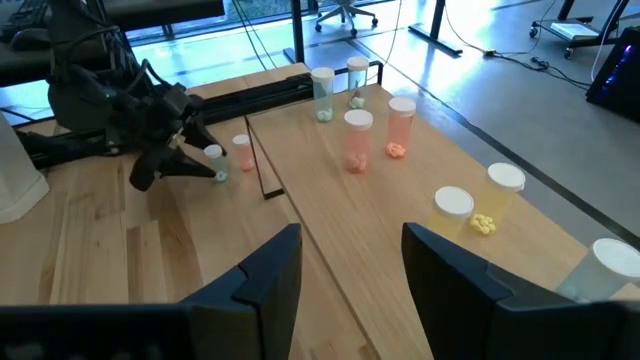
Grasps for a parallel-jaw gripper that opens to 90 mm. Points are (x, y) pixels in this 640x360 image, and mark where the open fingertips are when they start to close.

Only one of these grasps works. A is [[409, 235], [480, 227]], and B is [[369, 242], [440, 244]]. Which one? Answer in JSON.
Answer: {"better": "A", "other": "finger_hits_object"}

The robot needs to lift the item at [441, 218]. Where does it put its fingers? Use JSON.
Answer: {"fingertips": [[412, 215], [477, 239]]}

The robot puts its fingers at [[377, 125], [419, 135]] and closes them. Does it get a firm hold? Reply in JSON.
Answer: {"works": true}

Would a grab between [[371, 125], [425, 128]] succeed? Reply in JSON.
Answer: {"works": true}

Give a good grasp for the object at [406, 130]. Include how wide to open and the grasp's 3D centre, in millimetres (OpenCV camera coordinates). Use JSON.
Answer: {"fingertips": [[371, 126], [426, 132]], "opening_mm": 57, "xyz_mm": [74, -53, 335]}

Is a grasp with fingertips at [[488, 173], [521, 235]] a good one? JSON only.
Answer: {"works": true}

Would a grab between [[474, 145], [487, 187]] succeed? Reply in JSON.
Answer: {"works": false, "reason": "finger_hits_object"}

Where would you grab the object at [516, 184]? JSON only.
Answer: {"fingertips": [[464, 189], [525, 215]]}

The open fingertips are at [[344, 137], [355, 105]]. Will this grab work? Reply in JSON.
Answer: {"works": false, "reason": "finger_hits_object"}

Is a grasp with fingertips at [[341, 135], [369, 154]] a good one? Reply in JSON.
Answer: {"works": true}

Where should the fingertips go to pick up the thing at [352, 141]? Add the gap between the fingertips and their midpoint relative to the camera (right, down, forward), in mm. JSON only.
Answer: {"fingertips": [[334, 142], [380, 144]], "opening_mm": 46, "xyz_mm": [30, -37, 321]}

